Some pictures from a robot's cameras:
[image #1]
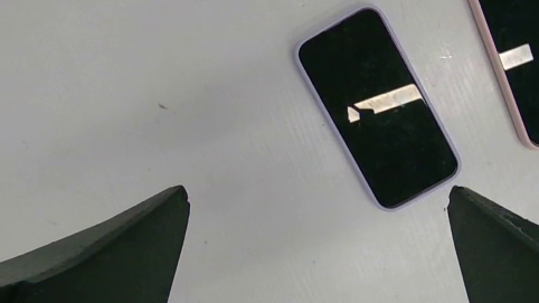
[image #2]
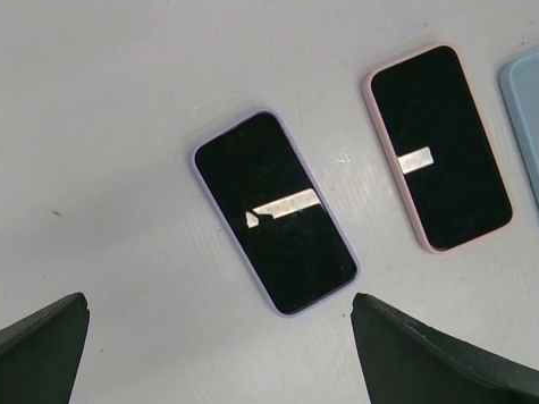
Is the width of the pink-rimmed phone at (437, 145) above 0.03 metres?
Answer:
yes
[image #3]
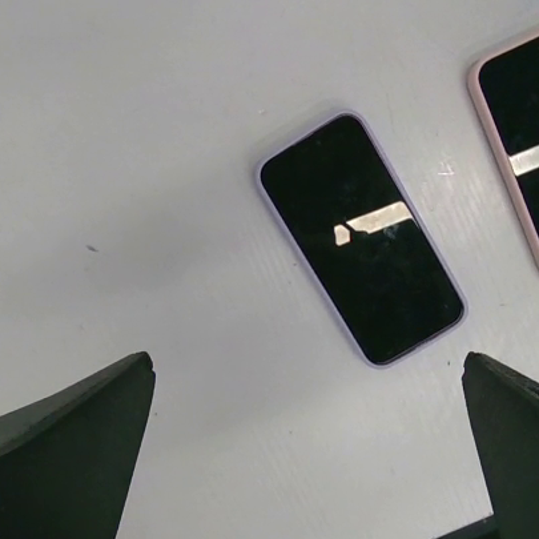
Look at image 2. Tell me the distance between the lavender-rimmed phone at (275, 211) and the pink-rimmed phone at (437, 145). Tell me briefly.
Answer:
Around 0.132 metres.
